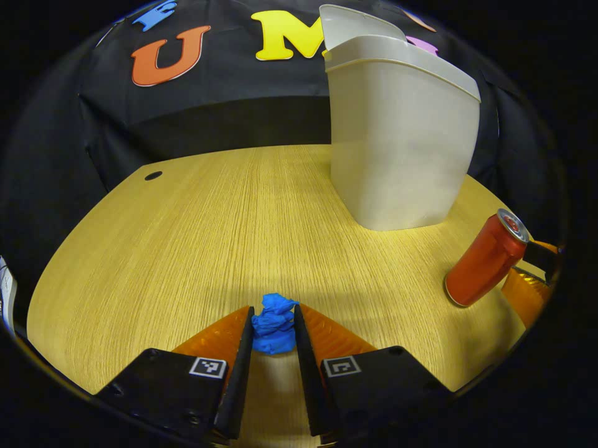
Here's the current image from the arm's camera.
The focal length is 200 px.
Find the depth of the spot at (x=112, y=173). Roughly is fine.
443 mm
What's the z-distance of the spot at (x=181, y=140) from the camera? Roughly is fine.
494 mm
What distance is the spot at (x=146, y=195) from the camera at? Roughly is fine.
369 mm
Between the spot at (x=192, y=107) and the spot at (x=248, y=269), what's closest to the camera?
the spot at (x=248, y=269)
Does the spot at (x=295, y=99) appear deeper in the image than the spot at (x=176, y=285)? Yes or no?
yes
